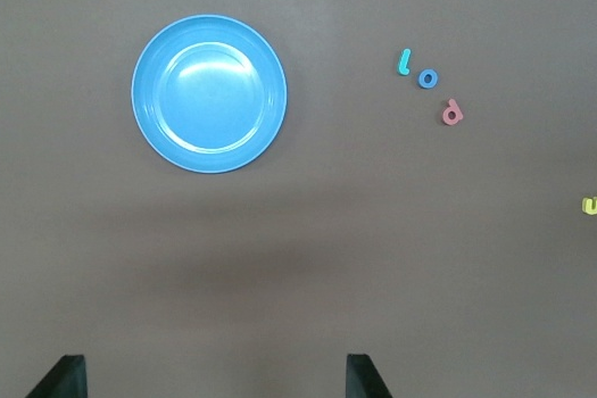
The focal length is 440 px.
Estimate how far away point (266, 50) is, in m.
0.559
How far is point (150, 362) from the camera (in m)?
0.668
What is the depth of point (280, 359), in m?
0.673
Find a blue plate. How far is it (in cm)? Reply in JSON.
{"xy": [208, 86], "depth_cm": 57.8}
